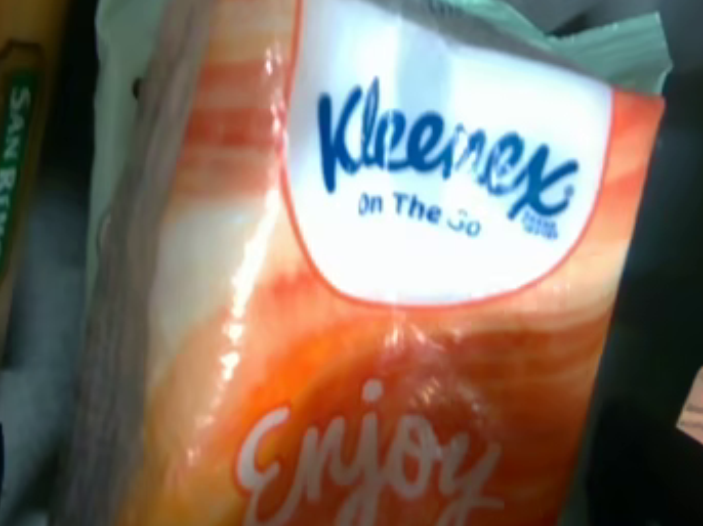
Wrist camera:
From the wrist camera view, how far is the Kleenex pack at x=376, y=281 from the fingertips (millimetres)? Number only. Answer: 36
